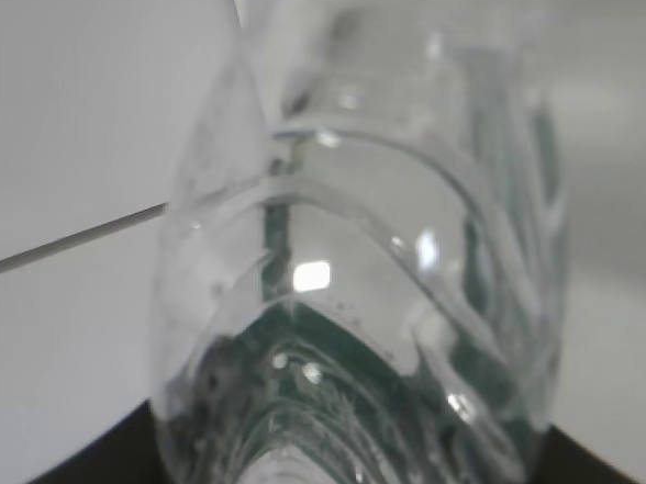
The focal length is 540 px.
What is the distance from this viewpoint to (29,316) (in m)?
0.350

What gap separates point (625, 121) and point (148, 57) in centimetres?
28.5

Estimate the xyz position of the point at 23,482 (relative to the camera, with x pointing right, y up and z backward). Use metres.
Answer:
(-0.199, -0.160, -0.371)

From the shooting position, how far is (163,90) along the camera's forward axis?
0.364 m

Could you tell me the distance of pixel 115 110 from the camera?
1.146 feet

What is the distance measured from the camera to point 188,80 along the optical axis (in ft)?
1.221

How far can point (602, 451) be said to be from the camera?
27.3cm

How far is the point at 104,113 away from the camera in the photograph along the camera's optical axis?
0.346 m

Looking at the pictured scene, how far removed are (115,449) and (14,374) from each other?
1.074 feet

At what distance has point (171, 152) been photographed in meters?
0.377

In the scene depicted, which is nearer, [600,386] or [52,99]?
[600,386]

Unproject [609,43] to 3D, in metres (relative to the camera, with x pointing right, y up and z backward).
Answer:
(0.103, 0.071, -0.192)

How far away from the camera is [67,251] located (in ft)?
1.161

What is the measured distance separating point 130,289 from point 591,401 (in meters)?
0.295

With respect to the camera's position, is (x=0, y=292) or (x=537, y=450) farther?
(x=0, y=292)

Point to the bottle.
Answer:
(364, 305)

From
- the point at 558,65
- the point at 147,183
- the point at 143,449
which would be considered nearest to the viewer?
the point at 143,449

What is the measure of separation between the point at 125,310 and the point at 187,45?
189 mm
